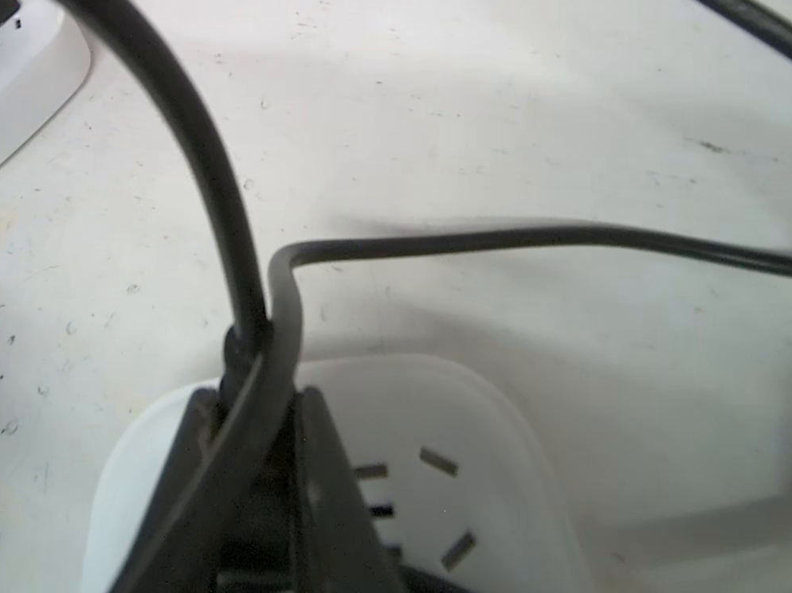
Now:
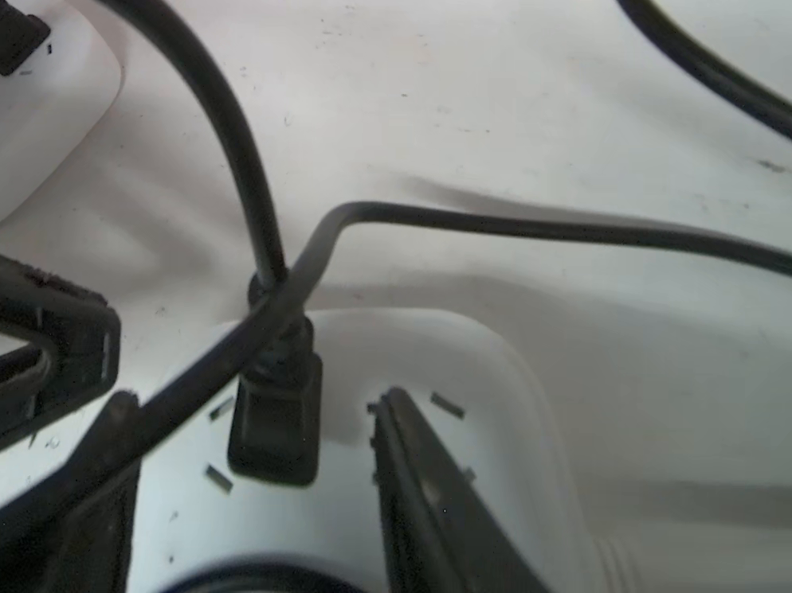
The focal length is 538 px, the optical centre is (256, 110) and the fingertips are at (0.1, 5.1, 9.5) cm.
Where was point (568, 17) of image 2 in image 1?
[527, 15]
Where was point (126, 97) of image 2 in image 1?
[95, 81]
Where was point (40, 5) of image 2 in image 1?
out of view
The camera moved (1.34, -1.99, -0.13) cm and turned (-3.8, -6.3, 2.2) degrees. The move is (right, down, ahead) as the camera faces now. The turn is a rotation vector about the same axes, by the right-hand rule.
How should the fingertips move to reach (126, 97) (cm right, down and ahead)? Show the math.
Match in image 1: (95, 81)
Lens distortion: small
Corrected for the turn = (95, 81) rotated by (3.8, 6.3, -2.2) degrees = (155, 51)
Disparity in y = 51 - 97 = -46 px
Pixels from centre = 51 - 110 = -59 px
Depth = (focal length · move down - pixels from centre · move ahead) / disparity = (538 · (-1.99) - (-59) · (-0.13)) / (-46) = (-1070.62 - 7.67) / (-46) = -1078.29 / (-46) = 23.4 cm
Right of the camera = (x - centre x) · depth / focal length = (126 - 256) · 23.4 / 538 = -5.7 cm
Down from the camera = (y - centre y) · depth / focal length = (97 - 110) · 23.4 / 538 = -0.6 cm
Offset = (right, down, depth) - fingertips = (-5.7, -0.6, 23.4) - (0.1, 5.1, 9.5) = (-5.8, -5.7, 13.9) cm
Between the fingers? no
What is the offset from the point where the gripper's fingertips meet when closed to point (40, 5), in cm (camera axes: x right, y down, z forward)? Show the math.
Match in image 1: out of view, so can't triangulate
Estimated depth ≈ 24.5 cm
Right of the camera ≈ -9.8 cm
Down from the camera ≈ -4.4 cm
Offset = (right, down, depth) - fingertips = (-9.8, -4.4, 24.5) - (0.1, 5.1, 9.5) = (-9.9, -9.5, 15.0) cm
Between the fingers? no
